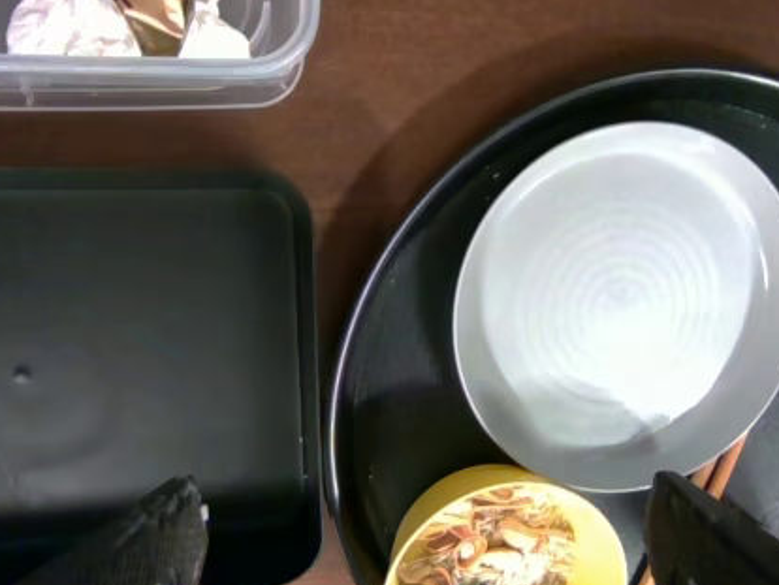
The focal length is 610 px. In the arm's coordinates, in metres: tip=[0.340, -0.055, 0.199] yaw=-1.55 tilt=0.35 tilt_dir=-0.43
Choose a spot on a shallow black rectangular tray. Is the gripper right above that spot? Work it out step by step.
Shallow black rectangular tray: at (15, 365)
Spot straight below the gripper: (364, 306)
Error right in the image ≈ -0.155 m
Error up in the image ≈ -0.027 m
Image right, in the arm's axes = (cos(yaw), sin(yaw)) = (cos(-1.55), sin(-1.55)) = (0.021, -1.000)
Image up, in the arm's axes = (-sin(yaw), cos(yaw)) = (1.000, 0.021)
Move = error right × image right + error up × image up = -0.155 × (0.021, -1.000) + (-0.027) × (1.000, 0.021) = (-0.030, 0.154) m
Target = tip + move = (0.340, -0.055) + (-0.030, 0.154) = (0.310, 0.099) m
Length of the move = √((-0.030)² + 0.154²) = 0.157 m
Lined up (within 0.02 m)? 0.157 ≥ 0.02, so no
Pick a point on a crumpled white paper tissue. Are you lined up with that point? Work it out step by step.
Crumpled white paper tissue: at (64, 6)
Spot straight below the gripper: (364, 306)
Error right in the image ≈ -0.119 m
Error up in the image ≈ 0.124 m
Image right, in the arm's axes = (cos(yaw), sin(yaw)) = (cos(-1.55), sin(-1.55)) = (0.021, -1.000)
Image up, in the arm's axes = (-sin(yaw), cos(yaw)) = (1.000, 0.021)
Move = error right × image right + error up × image up = -0.119 × (0.021, -1.000) + 0.124 × (1.000, 0.021) = (0.122, 0.122) m
Target = tip + move = (0.340, -0.055) + (0.122, 0.122) = (0.462, 0.067) m
Length of the move = √(0.122² + 0.122²) = 0.173 m
Lined up (within 0.02 m)? 0.173 ≥ 0.02, so no
